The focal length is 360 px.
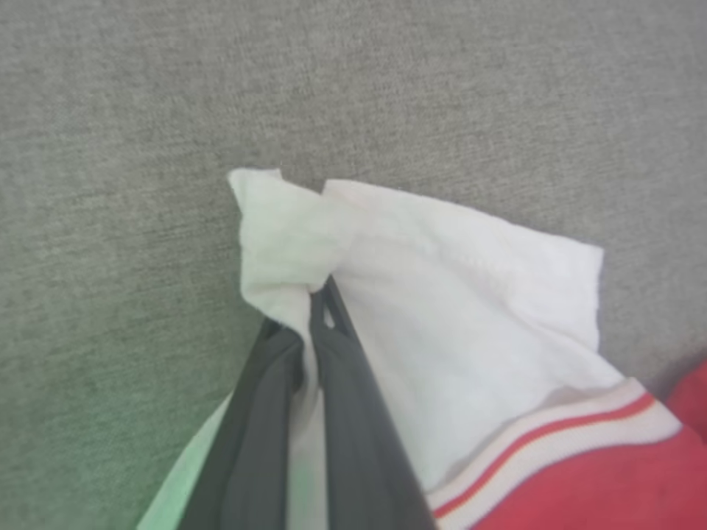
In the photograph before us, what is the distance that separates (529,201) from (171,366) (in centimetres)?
12.0

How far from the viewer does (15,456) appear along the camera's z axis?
0.086 meters

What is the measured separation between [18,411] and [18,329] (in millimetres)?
22

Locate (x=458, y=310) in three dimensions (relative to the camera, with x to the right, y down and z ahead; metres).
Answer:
(0.031, 0.013, 0.112)

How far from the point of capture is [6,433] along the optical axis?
3.35 inches

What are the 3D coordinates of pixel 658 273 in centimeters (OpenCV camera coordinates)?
(11.2, 0.3, 13.9)

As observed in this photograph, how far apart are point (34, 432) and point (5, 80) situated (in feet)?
0.301

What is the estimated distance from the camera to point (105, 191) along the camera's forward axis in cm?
8.9

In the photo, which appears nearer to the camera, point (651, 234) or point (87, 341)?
point (87, 341)

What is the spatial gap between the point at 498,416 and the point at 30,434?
0.132 meters

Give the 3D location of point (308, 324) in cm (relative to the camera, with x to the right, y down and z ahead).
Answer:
(-1.1, 1.4, 8.5)

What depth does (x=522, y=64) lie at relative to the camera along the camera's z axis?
120mm

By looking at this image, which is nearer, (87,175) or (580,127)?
(87,175)

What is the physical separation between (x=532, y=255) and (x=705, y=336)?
0.301 feet

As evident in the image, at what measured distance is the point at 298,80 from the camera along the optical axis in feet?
0.332

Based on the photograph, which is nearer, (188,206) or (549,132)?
(188,206)

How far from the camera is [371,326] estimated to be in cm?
10.3

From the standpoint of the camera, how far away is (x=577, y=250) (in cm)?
12.6

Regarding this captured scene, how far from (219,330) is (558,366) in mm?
107

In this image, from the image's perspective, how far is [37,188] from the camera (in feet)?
0.279

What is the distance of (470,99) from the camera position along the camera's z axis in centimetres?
11.5
